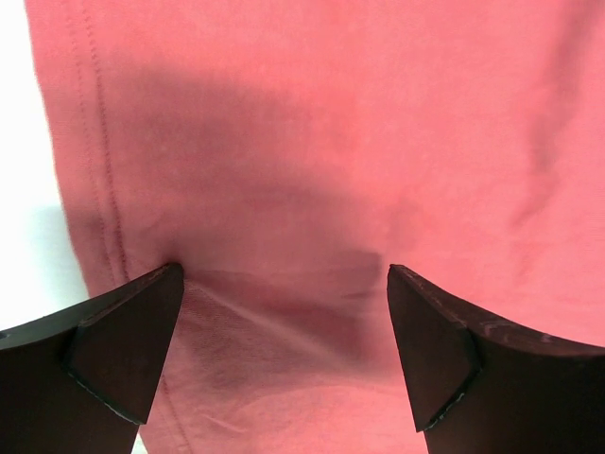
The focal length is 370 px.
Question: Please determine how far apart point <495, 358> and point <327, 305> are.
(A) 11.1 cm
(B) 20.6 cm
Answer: A

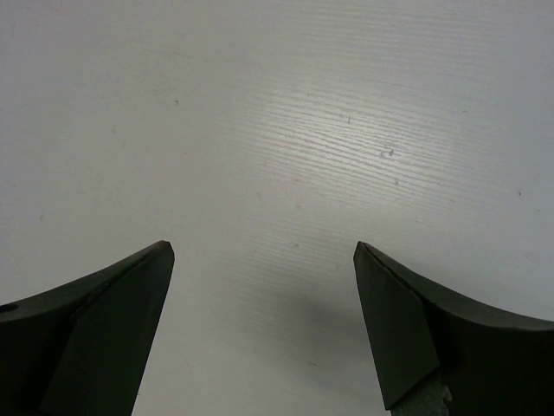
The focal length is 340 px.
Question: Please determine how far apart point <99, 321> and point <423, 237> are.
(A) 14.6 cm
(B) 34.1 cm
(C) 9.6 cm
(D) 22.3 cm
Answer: D

